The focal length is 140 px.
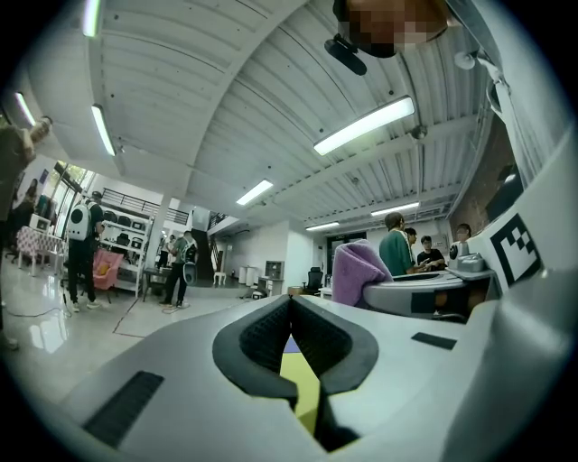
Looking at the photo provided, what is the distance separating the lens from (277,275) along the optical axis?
4.82 metres

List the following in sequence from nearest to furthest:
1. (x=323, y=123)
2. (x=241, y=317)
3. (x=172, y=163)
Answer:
1. (x=241, y=317)
2. (x=323, y=123)
3. (x=172, y=163)

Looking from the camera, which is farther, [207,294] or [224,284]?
[224,284]

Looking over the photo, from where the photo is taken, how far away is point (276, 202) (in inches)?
153.73

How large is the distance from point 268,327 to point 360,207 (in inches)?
191.83

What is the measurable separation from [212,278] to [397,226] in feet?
18.88

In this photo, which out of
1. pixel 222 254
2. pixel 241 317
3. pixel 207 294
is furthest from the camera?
pixel 222 254

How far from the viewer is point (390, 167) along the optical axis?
238.9cm

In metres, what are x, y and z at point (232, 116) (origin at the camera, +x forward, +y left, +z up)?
(1.673, 0.847, 1.717)

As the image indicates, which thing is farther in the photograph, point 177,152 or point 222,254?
point 222,254

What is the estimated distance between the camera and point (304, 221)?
5592 mm

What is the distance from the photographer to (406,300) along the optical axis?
3.70 inches

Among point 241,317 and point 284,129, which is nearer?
point 241,317

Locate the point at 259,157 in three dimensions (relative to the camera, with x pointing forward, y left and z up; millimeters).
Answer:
(2541, 562, 1425)

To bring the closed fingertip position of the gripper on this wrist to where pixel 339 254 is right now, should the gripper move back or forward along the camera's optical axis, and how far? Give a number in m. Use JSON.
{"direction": "forward", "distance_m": 0.058}

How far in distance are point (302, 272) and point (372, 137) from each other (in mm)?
4646

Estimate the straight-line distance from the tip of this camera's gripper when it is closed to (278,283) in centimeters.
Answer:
490.3

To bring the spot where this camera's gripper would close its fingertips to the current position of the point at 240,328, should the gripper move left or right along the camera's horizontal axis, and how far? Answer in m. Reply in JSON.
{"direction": "left", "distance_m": 0.030}

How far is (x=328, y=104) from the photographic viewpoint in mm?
1448

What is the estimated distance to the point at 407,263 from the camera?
3.526 feet

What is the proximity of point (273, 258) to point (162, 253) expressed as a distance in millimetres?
3663

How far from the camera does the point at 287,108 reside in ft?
5.17

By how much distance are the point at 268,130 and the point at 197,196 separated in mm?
3357

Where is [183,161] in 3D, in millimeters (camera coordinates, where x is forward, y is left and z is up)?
(2419, 2303, 1490)

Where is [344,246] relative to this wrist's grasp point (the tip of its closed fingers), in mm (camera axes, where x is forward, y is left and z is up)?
(62, -67, 28)

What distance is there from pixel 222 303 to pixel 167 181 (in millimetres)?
3784

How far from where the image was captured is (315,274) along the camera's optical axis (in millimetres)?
4843
